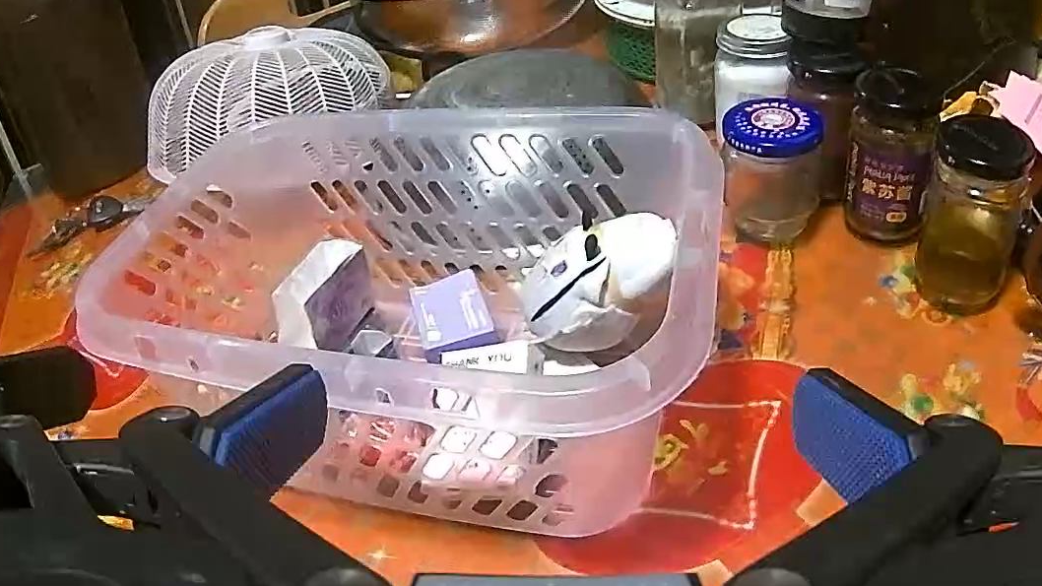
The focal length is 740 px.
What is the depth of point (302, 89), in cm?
53.4
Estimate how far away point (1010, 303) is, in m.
0.389
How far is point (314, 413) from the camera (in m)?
0.121
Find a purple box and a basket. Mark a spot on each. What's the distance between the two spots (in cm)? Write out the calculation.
Purple box: pixel (452, 316), depth: about 37.5 cm
Basket: pixel (441, 192), depth: about 41.3 cm
Gap in the image plane: about 6.6 cm
Depth gap = 41.3 - 37.5 = 3.8 cm
Distance = sqrt(gap in the image plane^2 + depth gap^2) = sqrt(6.6^2 + 3.8^2) = 7.6 cm
